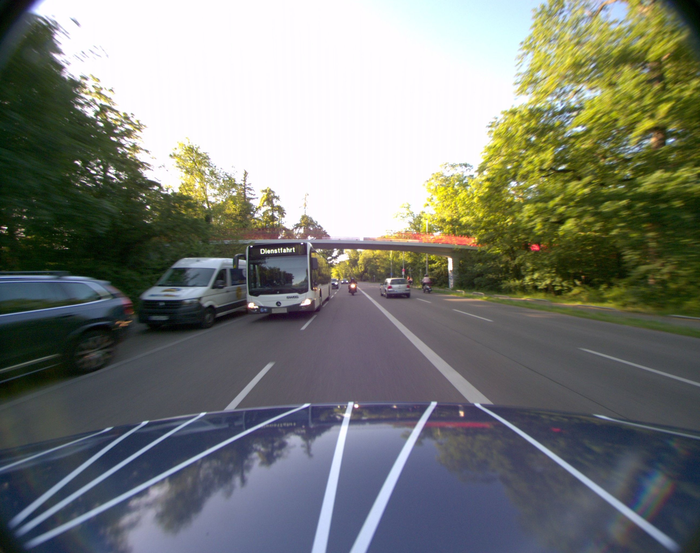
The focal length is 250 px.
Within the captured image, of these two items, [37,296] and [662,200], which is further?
[662,200]

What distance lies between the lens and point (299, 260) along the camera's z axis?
924 centimetres

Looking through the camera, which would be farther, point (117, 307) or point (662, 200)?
point (662, 200)

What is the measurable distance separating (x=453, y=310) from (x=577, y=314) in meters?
4.24

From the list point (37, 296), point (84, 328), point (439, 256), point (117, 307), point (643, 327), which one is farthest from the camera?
point (439, 256)

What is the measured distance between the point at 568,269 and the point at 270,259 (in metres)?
22.4

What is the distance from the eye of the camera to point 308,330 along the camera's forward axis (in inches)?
316

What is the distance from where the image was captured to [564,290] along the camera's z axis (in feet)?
62.0

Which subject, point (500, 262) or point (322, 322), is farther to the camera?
point (500, 262)

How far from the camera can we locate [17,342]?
346 centimetres

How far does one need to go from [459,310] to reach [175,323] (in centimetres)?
1076

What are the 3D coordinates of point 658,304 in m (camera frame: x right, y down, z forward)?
(12.47, 1.05, 9.99)

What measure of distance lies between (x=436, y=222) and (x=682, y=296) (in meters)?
39.2

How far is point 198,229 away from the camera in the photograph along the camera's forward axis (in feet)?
34.9

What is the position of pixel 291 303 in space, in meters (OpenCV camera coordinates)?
(-2.20, 0.89, 9.01)

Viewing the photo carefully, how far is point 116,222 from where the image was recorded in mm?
9876

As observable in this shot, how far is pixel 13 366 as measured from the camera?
3.43 m

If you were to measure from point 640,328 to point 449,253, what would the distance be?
24796 millimetres

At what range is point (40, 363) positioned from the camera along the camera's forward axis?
12.1 ft

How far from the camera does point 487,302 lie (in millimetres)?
13486

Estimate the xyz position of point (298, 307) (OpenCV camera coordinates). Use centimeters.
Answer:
(-197, 103, 905)

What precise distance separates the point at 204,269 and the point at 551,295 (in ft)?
70.7

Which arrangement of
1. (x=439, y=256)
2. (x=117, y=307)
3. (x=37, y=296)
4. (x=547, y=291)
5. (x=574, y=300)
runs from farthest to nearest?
(x=439, y=256), (x=547, y=291), (x=574, y=300), (x=117, y=307), (x=37, y=296)
